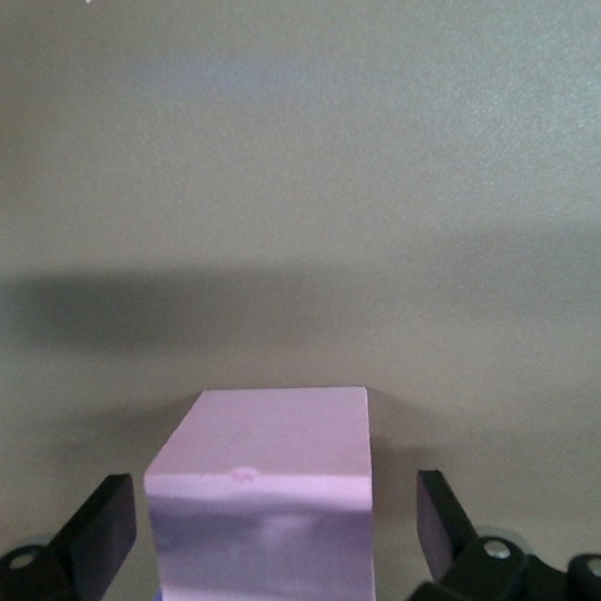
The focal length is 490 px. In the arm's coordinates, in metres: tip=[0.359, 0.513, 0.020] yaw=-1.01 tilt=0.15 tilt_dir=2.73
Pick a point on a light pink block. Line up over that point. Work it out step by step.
Light pink block: at (269, 501)
Spot straight below the gripper: (278, 478)
Error right in the image ≈ 0.006 m
Error up in the image ≈ 0.020 m, after correcting for the viewing angle (in raw pixels, the point is below the landing spot)
Image right, in the arm's axes = (cos(yaw), sin(yaw)) = (cos(-1.01), sin(-1.01)) = (0.532, -0.847)
Image up, in the arm's axes = (-sin(yaw), cos(yaw)) = (0.847, 0.532)
Move = error right × image right + error up × image up = 0.006 × (0.532, -0.847) + 0.020 × (0.847, 0.532) = (0.020, 0.006) m
Target = tip + move = (0.359, 0.513) + (0.020, 0.006) = (0.379, 0.519) m
Length of the move = √(0.020² + 0.006²) = 0.021 m
Lined up to begin with (within 0.02 m)? 0.021 ≥ 0.02, so no
